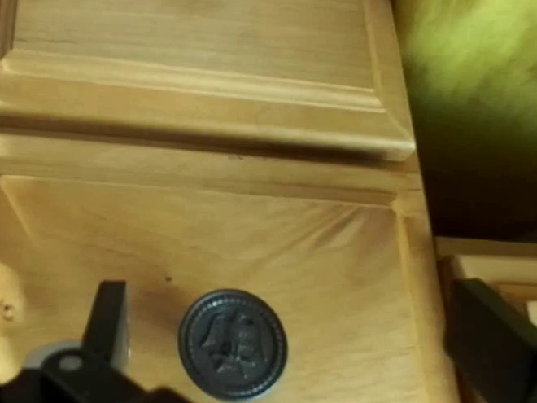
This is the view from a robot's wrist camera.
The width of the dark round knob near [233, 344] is 1.2 inches.
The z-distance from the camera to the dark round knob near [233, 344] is 6.4 inches.
